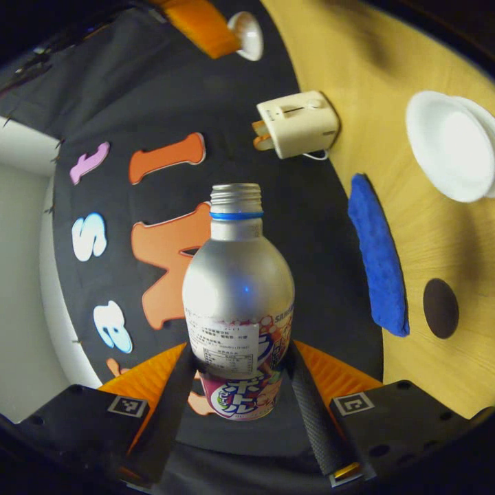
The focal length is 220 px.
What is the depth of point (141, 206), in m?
0.681
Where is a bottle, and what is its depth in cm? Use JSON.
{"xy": [237, 295], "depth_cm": 9.7}
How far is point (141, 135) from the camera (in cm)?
64.4
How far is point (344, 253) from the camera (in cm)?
50.6
